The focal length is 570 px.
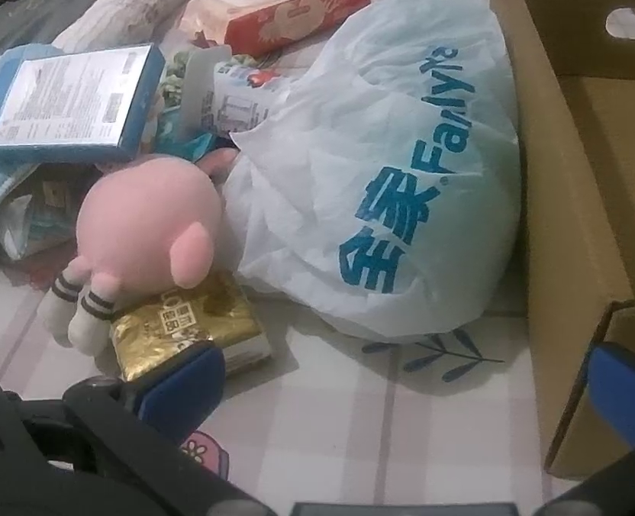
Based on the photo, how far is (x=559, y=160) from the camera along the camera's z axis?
20.5cm

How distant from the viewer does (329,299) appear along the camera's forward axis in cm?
26.3

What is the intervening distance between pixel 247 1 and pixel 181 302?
40.0 centimetres

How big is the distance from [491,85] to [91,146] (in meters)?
0.220

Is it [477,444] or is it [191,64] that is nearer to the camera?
[477,444]

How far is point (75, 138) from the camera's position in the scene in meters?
0.298

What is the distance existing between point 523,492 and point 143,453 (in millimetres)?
209

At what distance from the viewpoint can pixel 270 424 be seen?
278mm

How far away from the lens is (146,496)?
0.206ft

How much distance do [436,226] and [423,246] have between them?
0.011 metres

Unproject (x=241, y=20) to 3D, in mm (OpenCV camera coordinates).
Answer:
(-82, -234, 534)

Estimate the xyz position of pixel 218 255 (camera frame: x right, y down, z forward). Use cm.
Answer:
(-5.3, -0.1, 30.1)

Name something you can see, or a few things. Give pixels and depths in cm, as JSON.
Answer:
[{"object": "white plastic bag", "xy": [389, 198], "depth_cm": 24.6}]

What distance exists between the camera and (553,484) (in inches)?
9.03

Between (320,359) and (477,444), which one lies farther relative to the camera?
(320,359)

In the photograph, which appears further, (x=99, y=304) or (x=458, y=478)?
(x=99, y=304)

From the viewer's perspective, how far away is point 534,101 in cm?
24.6

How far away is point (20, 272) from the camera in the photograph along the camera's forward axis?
37.0 centimetres
